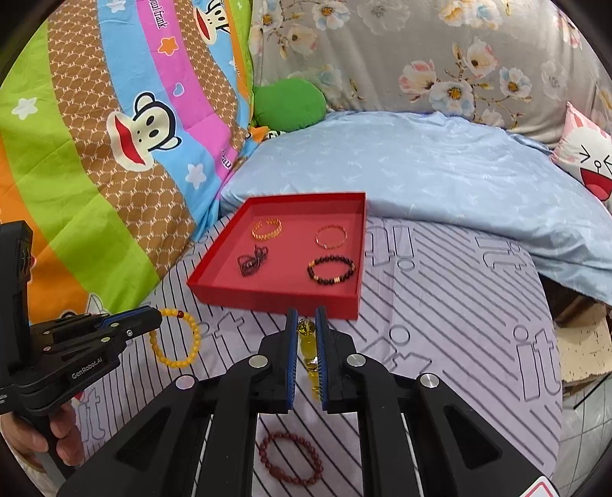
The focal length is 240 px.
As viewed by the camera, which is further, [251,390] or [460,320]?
[460,320]

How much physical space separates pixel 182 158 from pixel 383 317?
512 mm

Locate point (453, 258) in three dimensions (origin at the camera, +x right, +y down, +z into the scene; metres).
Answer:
(0.227, 0.002, 0.320)

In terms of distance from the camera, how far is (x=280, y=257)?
0.391 metres

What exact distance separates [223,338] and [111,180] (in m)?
0.386

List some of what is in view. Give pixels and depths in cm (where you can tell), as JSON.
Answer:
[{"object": "amber bracelet", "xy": [173, 340]}, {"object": "red tray", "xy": [275, 302], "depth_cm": 28.5}, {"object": "dark red bracelet", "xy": [290, 457]}]

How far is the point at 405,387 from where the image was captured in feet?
0.223

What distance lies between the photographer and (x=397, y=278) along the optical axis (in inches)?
12.41

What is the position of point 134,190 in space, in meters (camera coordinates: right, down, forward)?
(-0.339, -0.130, 0.362)

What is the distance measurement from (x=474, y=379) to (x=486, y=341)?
0.053m

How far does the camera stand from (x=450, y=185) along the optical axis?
0.421 metres

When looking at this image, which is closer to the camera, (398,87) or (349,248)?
(349,248)

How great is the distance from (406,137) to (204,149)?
2.056 ft

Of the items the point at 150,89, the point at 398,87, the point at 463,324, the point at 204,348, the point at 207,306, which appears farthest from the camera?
the point at 398,87

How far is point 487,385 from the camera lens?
17.3cm

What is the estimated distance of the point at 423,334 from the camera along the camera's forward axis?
9.63 inches

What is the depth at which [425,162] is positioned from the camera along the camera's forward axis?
0.512m

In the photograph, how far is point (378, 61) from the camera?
0.733 meters
